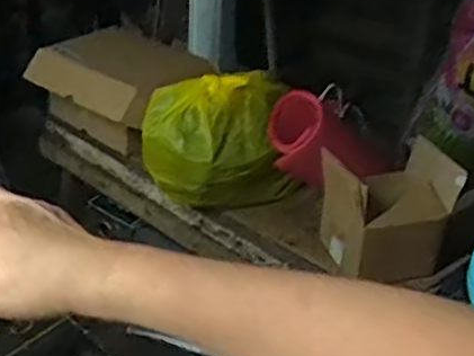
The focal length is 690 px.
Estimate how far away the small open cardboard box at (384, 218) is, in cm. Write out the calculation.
Opposite edges: (323, 180), (466, 180)
Real span ≈ 20.7 cm
Span in the image = 466 − 323 = 143 px
Distance = focal length × real span ÷ span in the image = 690 × 20.7 ÷ 143 = 99.9 cm
